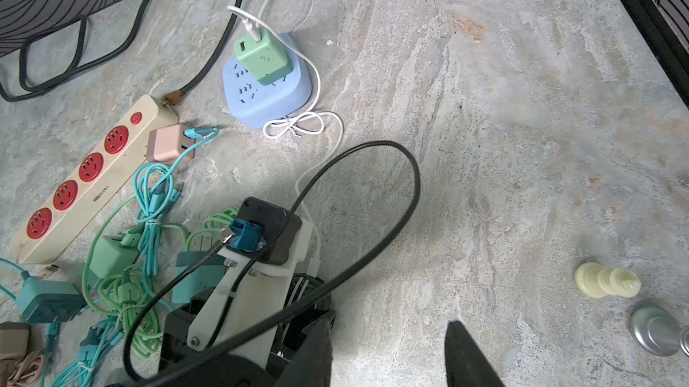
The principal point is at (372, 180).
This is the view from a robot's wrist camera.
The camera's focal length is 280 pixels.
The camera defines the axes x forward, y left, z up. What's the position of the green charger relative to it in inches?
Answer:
(11.8, 5.1, 4.7)
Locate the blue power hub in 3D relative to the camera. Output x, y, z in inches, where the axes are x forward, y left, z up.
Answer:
(13.0, 5.0, 3.2)
